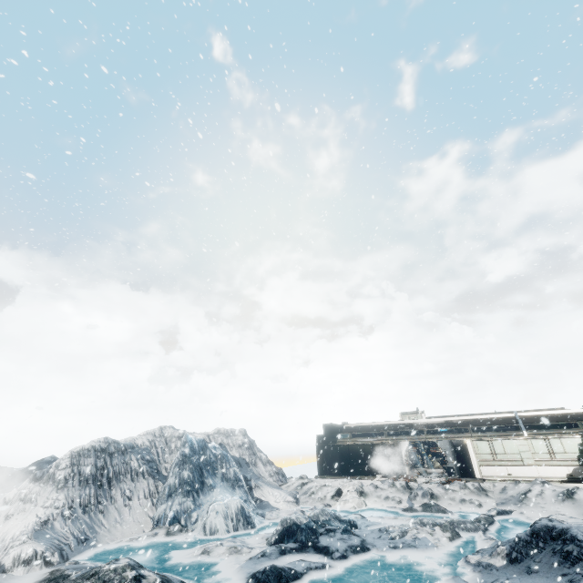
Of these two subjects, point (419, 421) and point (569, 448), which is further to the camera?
point (419, 421)

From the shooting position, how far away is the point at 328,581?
427 inches

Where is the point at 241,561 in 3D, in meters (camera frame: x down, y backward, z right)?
(11.41, -12.31, -2.10)

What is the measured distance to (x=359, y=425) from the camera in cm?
3148

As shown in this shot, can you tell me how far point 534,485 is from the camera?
19.1m

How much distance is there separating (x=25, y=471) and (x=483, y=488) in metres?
54.7

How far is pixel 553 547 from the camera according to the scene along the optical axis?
9.80 m

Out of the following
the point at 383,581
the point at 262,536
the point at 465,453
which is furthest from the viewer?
the point at 465,453

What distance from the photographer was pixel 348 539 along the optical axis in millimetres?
13344

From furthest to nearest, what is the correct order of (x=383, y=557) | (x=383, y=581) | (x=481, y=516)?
(x=481, y=516), (x=383, y=557), (x=383, y=581)

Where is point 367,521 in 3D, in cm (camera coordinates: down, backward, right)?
(1335, -1692, 442)

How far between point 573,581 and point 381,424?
2267cm

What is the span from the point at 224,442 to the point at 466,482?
67.1ft

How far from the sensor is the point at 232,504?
17719mm

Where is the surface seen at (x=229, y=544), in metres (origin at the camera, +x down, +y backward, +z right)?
(12.21, -14.08, -3.01)

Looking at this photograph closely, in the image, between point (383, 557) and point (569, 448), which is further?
point (569, 448)

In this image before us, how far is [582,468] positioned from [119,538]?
29.8m

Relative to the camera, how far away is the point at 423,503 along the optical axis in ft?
65.5

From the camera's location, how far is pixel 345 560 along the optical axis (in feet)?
39.2

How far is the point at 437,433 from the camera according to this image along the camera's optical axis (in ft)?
108

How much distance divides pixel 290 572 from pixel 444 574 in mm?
5709

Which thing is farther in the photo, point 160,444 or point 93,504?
point 160,444

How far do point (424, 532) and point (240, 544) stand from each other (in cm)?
891
